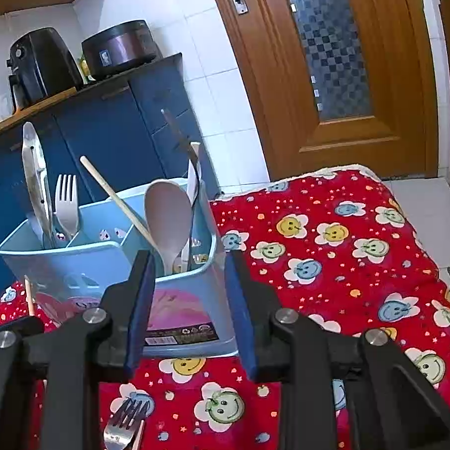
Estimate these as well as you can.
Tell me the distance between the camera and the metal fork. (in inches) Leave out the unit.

6.9

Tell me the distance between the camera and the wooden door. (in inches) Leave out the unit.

42.3

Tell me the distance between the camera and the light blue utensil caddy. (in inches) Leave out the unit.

8.0

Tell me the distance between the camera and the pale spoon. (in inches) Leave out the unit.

6.8

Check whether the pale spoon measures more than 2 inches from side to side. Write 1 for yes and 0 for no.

0

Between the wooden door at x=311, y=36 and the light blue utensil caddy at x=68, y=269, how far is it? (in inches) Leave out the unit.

49.0

